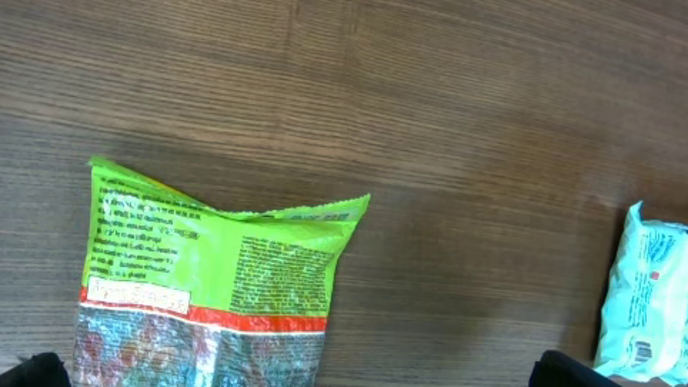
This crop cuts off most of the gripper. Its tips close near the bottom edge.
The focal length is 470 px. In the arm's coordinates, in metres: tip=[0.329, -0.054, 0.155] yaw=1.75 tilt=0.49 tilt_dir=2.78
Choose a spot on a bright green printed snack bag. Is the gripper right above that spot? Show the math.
Bright green printed snack bag: at (207, 279)
Spot straight below the gripper: (224, 271)
Gap right in the image: about -0.008 m
Gap up in the image: about -0.004 m
Image right, in the arm's axes = (cos(yaw), sin(yaw)) = (cos(1.75), sin(1.75)) = (-0.178, 0.984)
Image up, in the arm's axes = (-sin(yaw), cos(yaw)) = (-0.984, -0.178)
Move = gap right * image right + gap up * image up = -0.008 * (-0.178, 0.984) + (-0.004) * (-0.984, -0.178) = (0.005, -0.007) m
Target = tip + move = (0.329, -0.054) + (0.005, -0.007) = (0.334, -0.061) m
Length of the move = sqrt(0.005^2 + (-0.007)^2) = 0.009 m
Lined up (within 0.02 m)? 0.009 < 0.02, so yes
